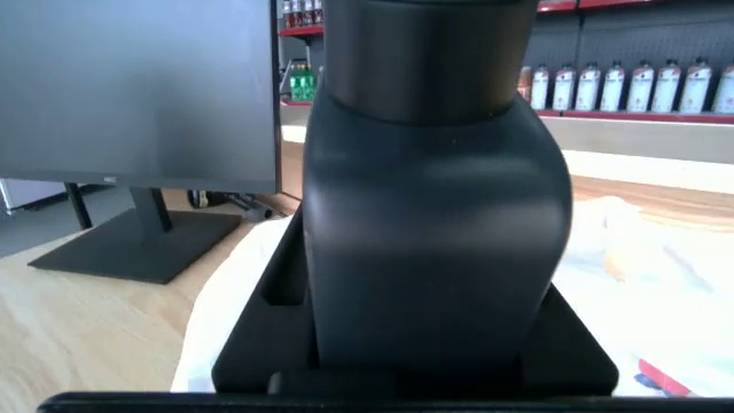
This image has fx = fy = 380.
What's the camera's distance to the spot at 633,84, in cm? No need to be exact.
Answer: About 146 cm.
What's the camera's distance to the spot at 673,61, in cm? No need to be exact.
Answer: About 139 cm.
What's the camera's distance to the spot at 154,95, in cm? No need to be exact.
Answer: About 50 cm.
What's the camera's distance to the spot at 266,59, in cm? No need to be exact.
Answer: About 46 cm.
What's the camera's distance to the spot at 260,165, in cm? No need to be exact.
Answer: About 50 cm.
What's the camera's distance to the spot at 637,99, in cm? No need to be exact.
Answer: About 146 cm.
